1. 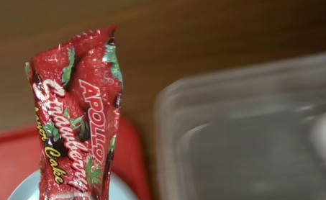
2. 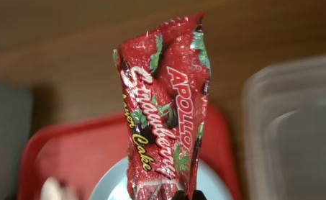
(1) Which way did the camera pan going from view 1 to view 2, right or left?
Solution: left
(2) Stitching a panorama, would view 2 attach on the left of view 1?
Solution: yes
